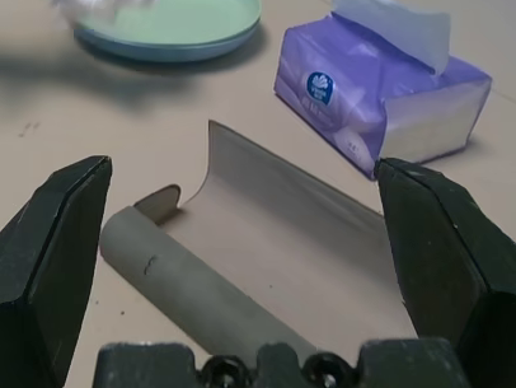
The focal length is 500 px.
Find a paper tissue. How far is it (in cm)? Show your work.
Pixel: (369, 73)
Endpoints: (314, 21), (466, 141)
Size in the image = sqrt((466 - 314)^2 + (141 - 21)^2) = 194 px
Physical size: about 14.0 cm
Distance from the camera = focal length * physical size / size in the image = 500 * 14.0 / 194 = 36.1 cm
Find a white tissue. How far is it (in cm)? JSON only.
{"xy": [420, 34], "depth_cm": 31.3}
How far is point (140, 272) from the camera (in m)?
0.236
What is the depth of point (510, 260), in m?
0.080
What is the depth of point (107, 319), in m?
0.228
